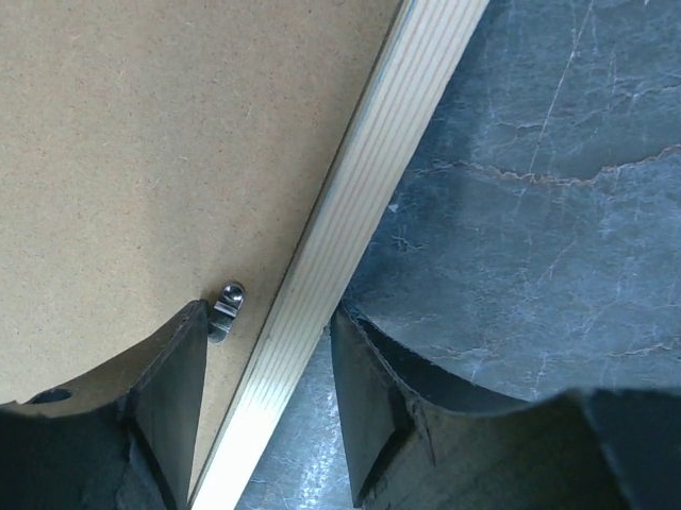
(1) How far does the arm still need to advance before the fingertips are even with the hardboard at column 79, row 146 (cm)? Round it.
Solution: 3 cm
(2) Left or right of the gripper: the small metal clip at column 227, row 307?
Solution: Left
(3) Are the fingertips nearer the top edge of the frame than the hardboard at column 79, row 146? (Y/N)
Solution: N
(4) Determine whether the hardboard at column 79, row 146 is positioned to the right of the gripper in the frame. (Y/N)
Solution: N
